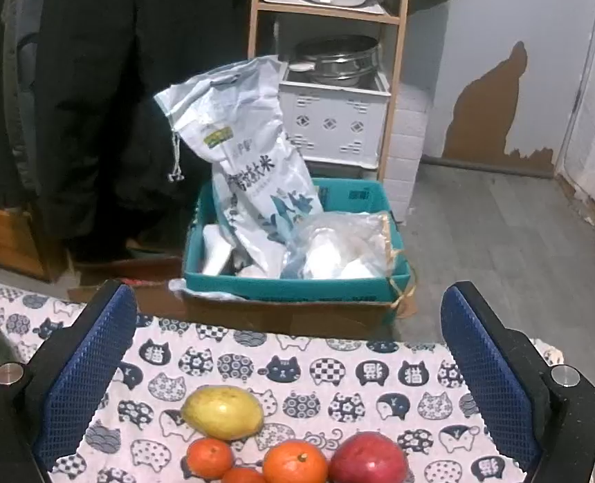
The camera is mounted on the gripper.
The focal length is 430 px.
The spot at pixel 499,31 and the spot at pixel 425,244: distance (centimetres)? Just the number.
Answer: 88.3
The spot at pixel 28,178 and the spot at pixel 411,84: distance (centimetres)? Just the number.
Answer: 95.4
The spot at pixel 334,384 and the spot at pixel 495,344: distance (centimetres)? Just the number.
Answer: 41.3
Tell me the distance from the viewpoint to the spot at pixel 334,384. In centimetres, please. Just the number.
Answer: 47.6
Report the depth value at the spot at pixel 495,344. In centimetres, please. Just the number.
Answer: 8.8
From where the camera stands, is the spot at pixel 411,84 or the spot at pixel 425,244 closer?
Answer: spot at pixel 411,84
